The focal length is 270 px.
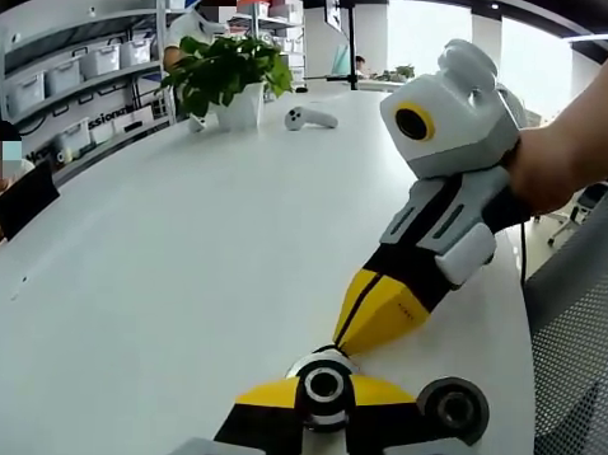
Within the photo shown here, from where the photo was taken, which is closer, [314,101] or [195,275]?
[195,275]

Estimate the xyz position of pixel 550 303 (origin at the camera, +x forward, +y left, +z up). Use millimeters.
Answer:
(144, -200, -56)

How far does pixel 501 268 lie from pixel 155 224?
1.277ft

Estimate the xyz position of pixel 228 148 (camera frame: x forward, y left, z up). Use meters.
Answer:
(0.560, 0.168, 0.176)

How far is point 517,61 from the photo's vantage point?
2916mm

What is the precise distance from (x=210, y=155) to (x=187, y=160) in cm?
5.3

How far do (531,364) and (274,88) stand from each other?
0.762 metres

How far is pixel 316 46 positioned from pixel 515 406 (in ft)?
17.822

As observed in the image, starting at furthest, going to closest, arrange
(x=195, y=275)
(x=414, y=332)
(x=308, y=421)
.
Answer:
(x=195, y=275), (x=414, y=332), (x=308, y=421)

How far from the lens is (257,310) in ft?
0.604

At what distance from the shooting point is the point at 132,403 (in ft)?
0.400

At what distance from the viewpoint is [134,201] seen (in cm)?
39.1

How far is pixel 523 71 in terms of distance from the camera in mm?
2908

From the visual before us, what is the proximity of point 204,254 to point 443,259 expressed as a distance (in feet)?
0.687

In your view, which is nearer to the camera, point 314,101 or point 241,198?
point 241,198

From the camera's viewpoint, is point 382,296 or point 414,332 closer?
point 382,296

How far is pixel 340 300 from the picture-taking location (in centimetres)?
18.5

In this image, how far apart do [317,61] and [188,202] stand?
5.070 meters

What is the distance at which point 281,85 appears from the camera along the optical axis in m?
0.631

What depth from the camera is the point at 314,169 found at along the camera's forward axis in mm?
397

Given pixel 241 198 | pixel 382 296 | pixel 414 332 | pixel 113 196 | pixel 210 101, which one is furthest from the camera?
pixel 210 101

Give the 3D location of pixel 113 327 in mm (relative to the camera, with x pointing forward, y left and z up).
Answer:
(176, 166, -77)

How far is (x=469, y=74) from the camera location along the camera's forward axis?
106 millimetres
